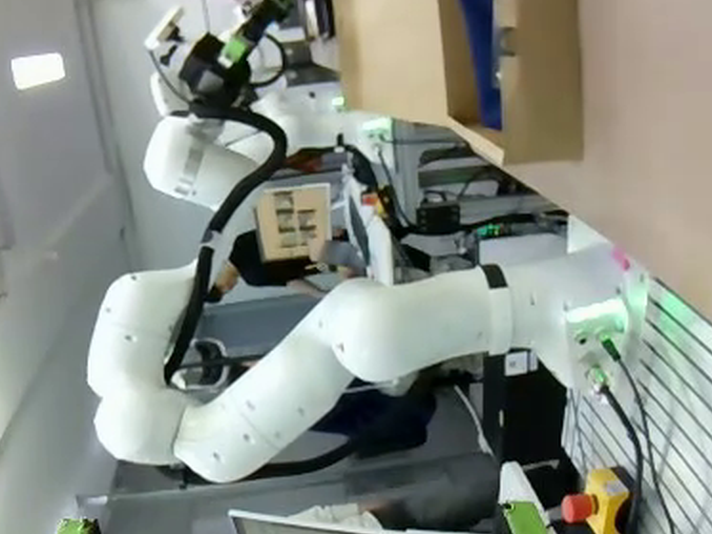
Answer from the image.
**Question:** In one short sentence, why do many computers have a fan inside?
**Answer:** The fan moves air to keep the computer's parts from overheating.

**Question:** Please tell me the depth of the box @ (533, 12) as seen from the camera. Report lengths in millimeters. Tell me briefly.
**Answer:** Estimated at 598 mm.

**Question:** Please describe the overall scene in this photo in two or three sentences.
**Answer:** The view appears turned on its side and shows a busy indoor workspace with white jointed robot arms, black cables and small green lights. Something brown that looks like cardboard, with a blue item in it, is at the top, and another brown boxy object is in the background. A yellow device with a red button is at the lower right.

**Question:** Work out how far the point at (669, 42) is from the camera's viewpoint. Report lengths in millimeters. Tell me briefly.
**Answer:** About 473 mm.

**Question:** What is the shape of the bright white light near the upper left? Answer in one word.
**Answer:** Rectangular

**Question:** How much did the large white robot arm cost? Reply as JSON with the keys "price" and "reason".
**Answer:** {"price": null, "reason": "The photo does not show what the robot arm cost, so I can't tell."}

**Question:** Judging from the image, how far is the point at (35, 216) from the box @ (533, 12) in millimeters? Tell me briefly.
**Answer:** Approximately 3728 mm.

